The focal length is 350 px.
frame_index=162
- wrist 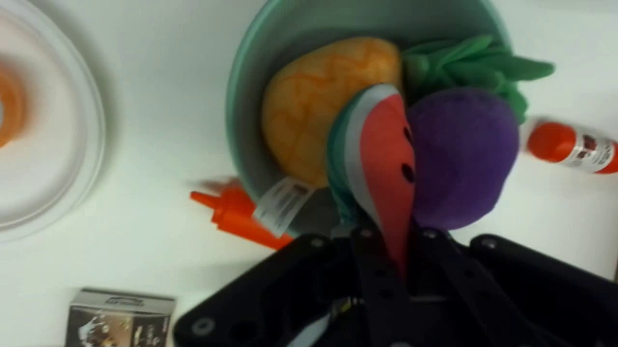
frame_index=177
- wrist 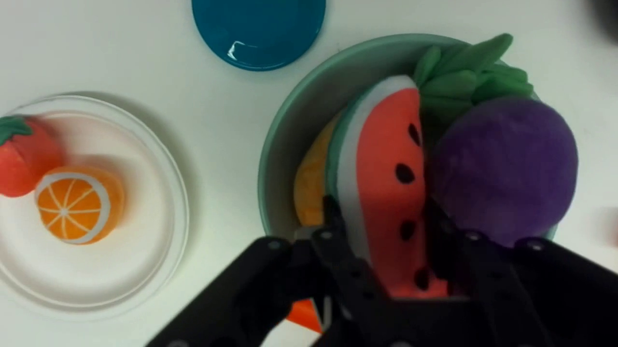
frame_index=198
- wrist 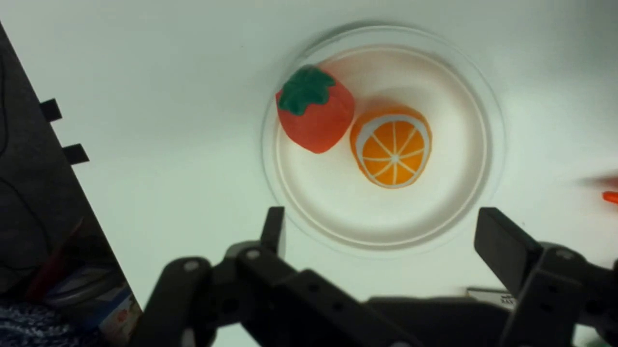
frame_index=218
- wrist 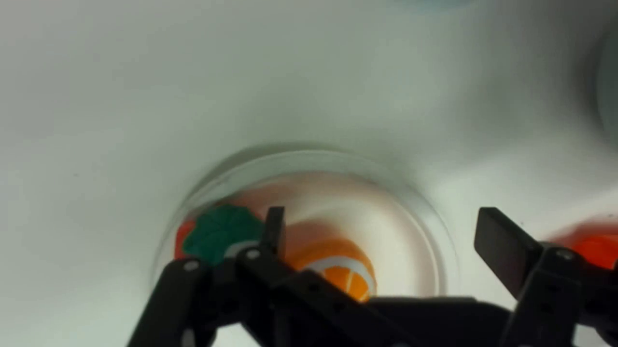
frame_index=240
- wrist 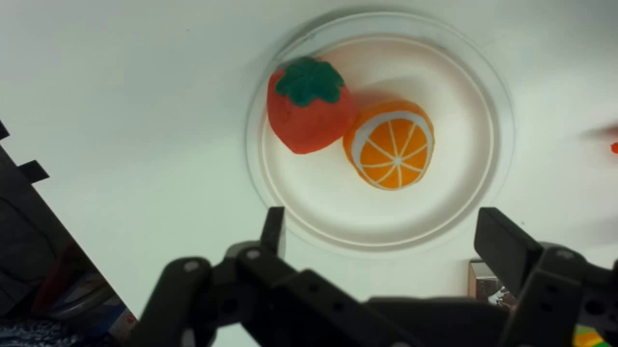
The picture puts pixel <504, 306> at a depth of 27.1 centimeters.
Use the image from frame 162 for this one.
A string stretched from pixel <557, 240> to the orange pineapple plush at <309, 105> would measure 30.8 centimeters.
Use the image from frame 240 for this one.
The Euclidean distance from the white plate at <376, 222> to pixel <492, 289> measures 10.0 centimeters.
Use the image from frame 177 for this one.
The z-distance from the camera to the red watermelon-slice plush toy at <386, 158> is 14.6 centimeters.
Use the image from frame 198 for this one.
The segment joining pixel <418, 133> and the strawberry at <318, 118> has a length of 6.5 centimeters.
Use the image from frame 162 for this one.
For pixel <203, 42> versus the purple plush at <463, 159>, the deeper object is pixel <203, 42>.
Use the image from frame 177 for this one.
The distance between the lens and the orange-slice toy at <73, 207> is 24.1 centimeters.
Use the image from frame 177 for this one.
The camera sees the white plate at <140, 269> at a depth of 28.9 centimeters.
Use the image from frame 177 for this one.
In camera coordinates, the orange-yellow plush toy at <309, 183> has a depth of 18.7 centimeters.
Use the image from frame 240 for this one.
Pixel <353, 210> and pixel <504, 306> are 13.6 centimeters apart.
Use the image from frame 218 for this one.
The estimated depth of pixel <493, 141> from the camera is 19.7 centimeters.
